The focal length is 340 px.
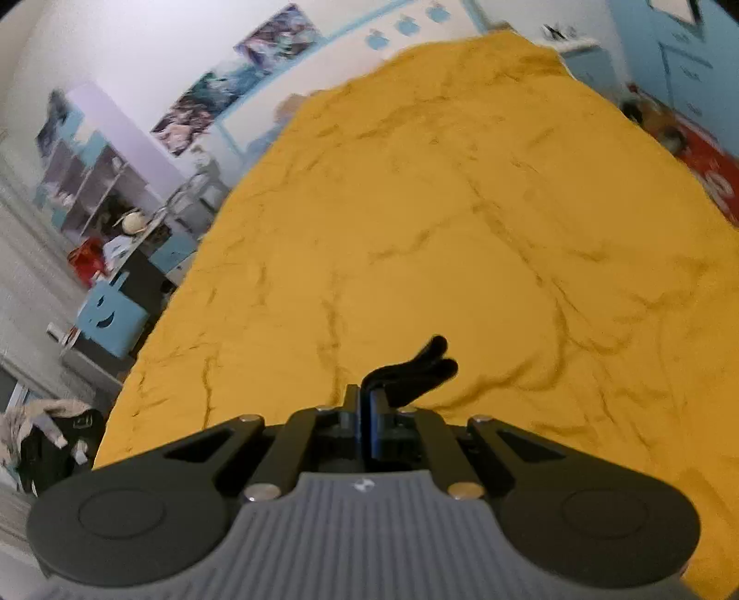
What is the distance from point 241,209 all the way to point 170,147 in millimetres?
1250

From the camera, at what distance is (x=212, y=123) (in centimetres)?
173.7

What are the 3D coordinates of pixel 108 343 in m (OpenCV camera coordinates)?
(-1.590, 0.205, 1.687)

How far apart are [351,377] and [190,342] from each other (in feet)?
1.918

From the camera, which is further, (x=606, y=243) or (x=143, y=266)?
(x=143, y=266)

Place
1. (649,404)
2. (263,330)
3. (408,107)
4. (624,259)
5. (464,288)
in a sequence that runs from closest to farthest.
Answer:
1. (649,404)
2. (624,259)
3. (464,288)
4. (263,330)
5. (408,107)

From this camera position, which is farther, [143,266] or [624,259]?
[143,266]

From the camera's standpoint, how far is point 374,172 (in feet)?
2.963

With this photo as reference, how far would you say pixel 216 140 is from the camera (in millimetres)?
1816

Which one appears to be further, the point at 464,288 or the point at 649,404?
the point at 464,288

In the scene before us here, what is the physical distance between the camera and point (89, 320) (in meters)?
1.588

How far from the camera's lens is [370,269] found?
642 millimetres

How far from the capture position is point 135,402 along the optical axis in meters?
0.814

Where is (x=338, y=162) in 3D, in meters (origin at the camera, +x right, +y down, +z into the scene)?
(-0.096, -0.507, 1.107)

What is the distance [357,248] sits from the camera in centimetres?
71.4

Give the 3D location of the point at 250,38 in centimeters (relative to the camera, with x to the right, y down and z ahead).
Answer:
(-62.0, -145.1, 133.9)

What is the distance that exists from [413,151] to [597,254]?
623 mm

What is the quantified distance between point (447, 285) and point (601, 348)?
24.8 centimetres

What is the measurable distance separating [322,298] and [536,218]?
0.419 metres

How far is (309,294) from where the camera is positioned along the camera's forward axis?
708 millimetres

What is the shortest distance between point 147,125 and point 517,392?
2480 mm

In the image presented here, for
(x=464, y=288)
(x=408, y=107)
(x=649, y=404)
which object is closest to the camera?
(x=649, y=404)

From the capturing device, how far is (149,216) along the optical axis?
194.4 centimetres
